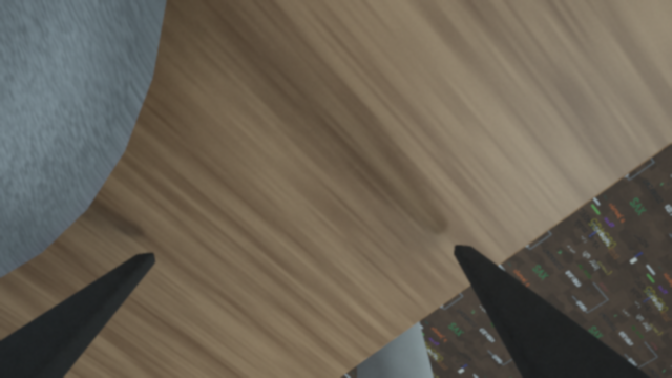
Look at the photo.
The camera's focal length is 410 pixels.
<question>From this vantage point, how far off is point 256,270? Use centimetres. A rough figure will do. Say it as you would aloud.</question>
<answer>Thirteen centimetres.</answer>
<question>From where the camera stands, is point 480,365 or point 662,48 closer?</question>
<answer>Point 662,48.</answer>
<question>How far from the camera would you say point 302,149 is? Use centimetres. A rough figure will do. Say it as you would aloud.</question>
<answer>Eleven centimetres.</answer>
